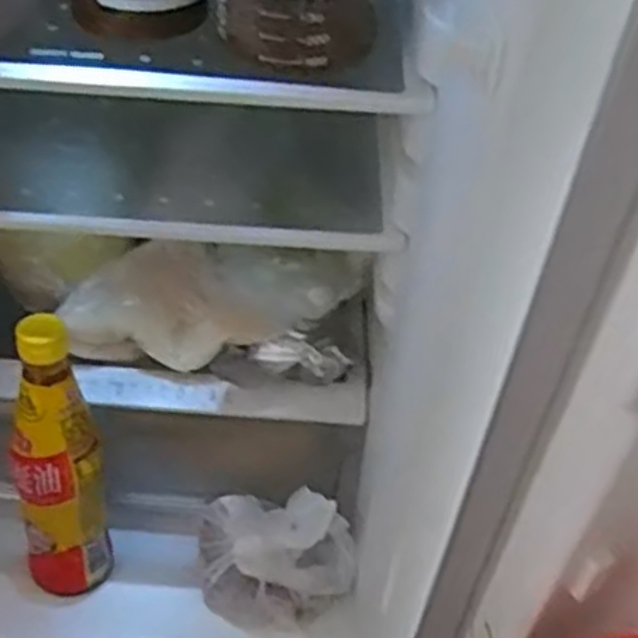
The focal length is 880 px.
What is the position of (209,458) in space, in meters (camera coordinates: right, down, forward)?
(-0.103, 0.131, 0.810)

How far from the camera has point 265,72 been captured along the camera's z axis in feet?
1.634

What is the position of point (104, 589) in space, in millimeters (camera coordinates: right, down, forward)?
(-180, 227, 716)

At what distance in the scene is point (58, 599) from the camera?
2.300ft

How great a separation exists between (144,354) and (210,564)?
7.13 inches

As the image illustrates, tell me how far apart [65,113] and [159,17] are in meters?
0.137

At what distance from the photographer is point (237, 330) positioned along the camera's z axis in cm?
67.5

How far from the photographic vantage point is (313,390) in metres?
0.693

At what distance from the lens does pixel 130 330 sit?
67.4 cm

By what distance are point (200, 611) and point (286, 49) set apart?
462mm

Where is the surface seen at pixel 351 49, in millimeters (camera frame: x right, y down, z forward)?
(17, -149, 499)

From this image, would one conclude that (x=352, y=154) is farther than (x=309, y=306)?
Yes

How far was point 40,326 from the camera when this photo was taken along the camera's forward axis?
1.916 ft

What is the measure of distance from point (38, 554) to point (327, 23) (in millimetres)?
460

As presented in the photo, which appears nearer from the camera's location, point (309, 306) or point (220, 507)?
point (309, 306)

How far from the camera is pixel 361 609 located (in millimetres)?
702

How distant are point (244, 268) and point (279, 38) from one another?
211mm

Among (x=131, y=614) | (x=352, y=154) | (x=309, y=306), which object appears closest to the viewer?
(x=309, y=306)

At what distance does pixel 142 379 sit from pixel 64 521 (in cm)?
12.7

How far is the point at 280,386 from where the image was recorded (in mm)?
691

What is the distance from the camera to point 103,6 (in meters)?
0.501

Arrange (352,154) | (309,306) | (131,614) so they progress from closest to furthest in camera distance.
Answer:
(309,306) < (352,154) < (131,614)
